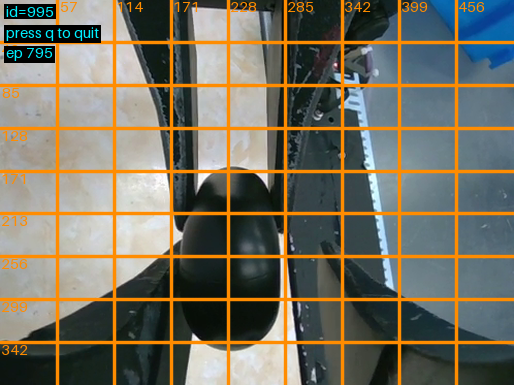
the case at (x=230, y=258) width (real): 0.024 meters
